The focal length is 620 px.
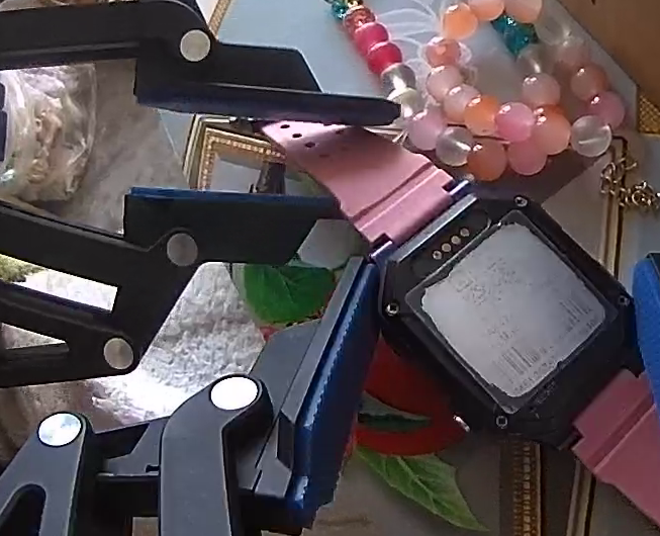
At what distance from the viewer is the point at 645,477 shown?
12.3 cm

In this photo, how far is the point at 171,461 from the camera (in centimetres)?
8.0

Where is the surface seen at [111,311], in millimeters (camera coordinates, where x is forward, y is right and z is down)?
(158, -58, 14)

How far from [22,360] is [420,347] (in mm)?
103

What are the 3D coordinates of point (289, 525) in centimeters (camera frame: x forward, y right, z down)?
(7.8, -0.7, 3.4)

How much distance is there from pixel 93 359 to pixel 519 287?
10.9 cm

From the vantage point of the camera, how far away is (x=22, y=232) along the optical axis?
14.8cm

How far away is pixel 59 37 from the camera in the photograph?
141 millimetres

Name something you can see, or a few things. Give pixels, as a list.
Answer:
- pink watch (513,332)

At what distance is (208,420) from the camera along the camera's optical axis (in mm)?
87

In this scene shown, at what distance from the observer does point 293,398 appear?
0.094 meters

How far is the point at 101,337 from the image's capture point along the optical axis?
0.507 feet

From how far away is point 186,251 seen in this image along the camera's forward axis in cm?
15.5

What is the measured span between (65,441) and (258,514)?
0.030 m
